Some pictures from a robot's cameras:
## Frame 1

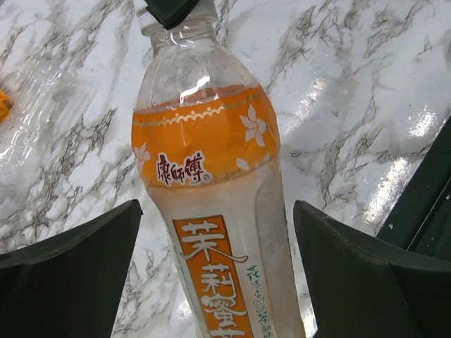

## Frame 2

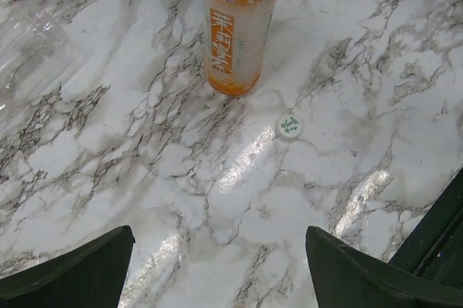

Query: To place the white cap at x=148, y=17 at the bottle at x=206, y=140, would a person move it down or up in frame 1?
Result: down
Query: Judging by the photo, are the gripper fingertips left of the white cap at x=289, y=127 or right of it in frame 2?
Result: left
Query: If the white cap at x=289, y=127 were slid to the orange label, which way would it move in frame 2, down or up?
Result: up
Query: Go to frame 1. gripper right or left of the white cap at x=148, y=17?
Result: right
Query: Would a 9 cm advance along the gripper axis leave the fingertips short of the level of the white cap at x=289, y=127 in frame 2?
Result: yep
